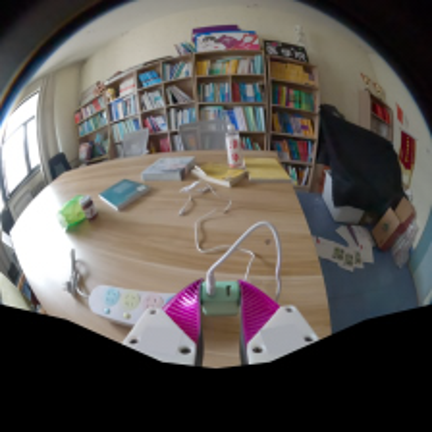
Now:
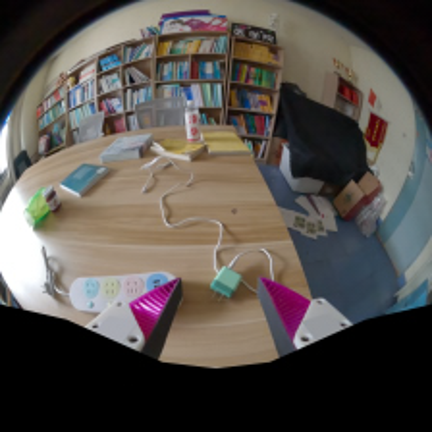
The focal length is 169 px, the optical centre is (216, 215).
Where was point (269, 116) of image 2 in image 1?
[311, 141]
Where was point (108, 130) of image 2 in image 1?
[153, 148]
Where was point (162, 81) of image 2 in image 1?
[205, 103]
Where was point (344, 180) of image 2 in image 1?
[382, 208]
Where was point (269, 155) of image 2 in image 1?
[312, 182]
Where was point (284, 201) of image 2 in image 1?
[325, 231]
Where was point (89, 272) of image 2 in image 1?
[114, 282]
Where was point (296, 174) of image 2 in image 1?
[337, 203]
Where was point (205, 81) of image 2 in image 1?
[247, 105]
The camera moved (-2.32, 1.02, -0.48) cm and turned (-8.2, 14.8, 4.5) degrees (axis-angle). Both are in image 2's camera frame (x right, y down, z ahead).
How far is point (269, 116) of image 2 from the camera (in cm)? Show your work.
Match in image 1: (311, 141)
Lens distortion: too large to triangulate
Depth ≈ 180.0 cm
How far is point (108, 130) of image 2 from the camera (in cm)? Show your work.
Match in image 1: (153, 148)
Lens distortion: too large to triangulate
Depth ≈ 172.4 cm
